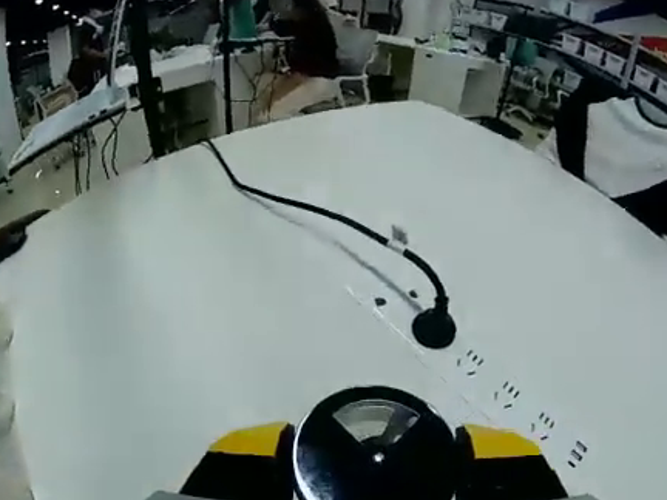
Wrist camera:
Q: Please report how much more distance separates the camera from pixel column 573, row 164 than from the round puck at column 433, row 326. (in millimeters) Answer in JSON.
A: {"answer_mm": 398}
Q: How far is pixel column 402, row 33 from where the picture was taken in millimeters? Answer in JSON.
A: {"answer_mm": 4621}
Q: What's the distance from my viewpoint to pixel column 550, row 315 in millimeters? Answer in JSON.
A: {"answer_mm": 274}
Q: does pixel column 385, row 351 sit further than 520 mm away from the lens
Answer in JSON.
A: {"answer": false}
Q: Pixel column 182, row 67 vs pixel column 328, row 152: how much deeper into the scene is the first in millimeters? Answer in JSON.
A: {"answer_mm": 1041}
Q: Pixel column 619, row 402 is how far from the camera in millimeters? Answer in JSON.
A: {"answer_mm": 190}
